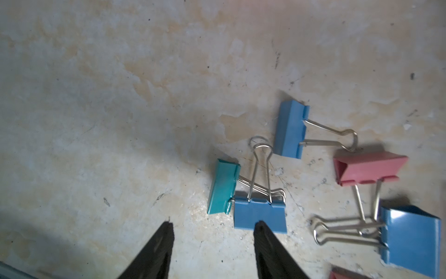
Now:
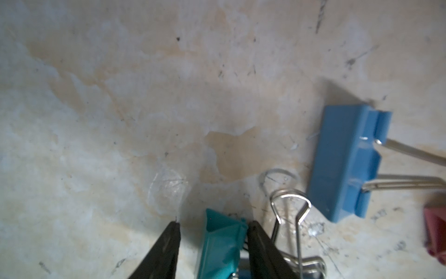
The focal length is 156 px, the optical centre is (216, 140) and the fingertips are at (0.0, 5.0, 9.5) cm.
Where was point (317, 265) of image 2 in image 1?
[280, 192]
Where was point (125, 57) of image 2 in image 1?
[179, 74]
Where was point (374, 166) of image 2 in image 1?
[303, 131]
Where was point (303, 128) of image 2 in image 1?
[270, 114]
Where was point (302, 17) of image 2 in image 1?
[268, 61]
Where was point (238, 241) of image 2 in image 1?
[235, 177]
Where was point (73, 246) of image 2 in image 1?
[129, 185]
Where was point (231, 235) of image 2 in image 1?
[231, 172]
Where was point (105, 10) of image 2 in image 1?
[171, 51]
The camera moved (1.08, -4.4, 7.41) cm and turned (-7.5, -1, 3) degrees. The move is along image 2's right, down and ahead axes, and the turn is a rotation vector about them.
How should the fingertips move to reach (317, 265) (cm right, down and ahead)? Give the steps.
In image 1: (280, 192)
Lens distortion: small
Corrected for the turn = (280, 192) rotated by (7.5, 1, -3) degrees = (283, 167)
Parallax in y = 167 - 265 = -98 px
Pixels from centre = 167 - 140 = 27 px
Depth = (focal length * move down - pixels from centre * move ahead) / parallax = (156 * (-4.4) - 27 * 7.41) / (-98) = (-686.4 - 200.07) / (-98) = -886.47 / (-98) = 9.0 cm
Right of the camera ~ 5.9 cm
Down from the camera ~ 6.8 cm
From the fingertips = (right, down, depth) - fingertips = (5.9, 6.8, 9.0) - (0.0, 5.0, 9.5) = (5.9, 1.8, -0.5) cm
Between the fingers? no
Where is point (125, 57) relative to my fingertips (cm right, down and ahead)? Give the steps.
In image 1: (179, 74)
Lens distortion: small
Corrected for the turn = (179, 74) rotated by (7.5, 1, -3) degrees = (175, 51)
Parallax in x = 175 - 125 = 50 px
Pixels from centre = 175 - 216 = -41 px
Depth = (focal length * move right - pixels from centre * move ahead) / parallax = (156 * 1.08 - (-41) * 7.41) / 50 = (168.48 - (-303.81)) / 50 = 472.29 / 50 = 9.4 cm
Right of the camera ~ -5.5 cm
Down from the camera ~ -4.7 cm
From the fingertips = (right, down, depth) - fingertips = (-5.5, -4.7, 9.4) - (0.0, 5.0, 9.5) = (-5.5, -9.7, -0.1) cm
Between the fingers? no
